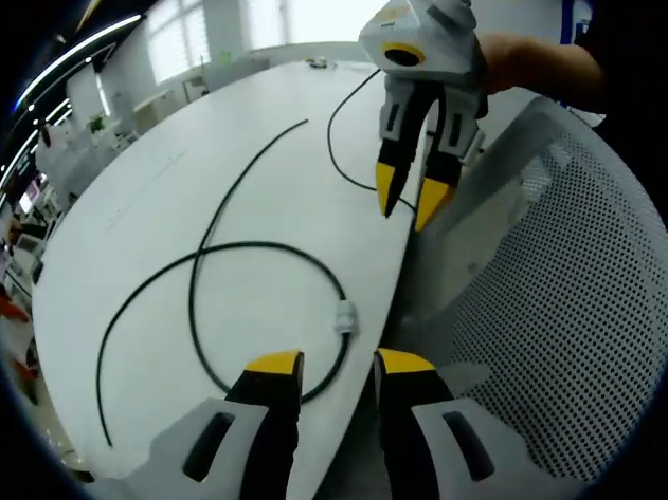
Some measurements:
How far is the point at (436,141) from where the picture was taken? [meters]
0.142
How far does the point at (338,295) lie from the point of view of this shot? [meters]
0.229
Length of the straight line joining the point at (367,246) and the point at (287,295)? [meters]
0.109
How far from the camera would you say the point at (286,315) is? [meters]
0.216
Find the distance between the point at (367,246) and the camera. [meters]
0.265
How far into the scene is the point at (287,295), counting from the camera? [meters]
0.229
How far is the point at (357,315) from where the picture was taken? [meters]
0.216
